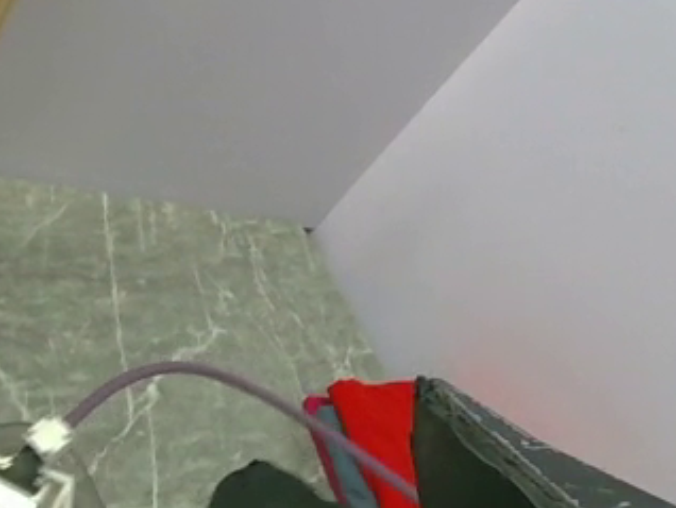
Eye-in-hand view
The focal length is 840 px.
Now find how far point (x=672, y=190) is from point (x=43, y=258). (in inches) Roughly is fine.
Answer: 25 inches
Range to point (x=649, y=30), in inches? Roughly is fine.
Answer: 37 inches
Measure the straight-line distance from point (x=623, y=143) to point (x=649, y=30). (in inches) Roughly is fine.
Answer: 5 inches
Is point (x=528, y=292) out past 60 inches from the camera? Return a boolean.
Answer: False
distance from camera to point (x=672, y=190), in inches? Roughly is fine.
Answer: 35 inches
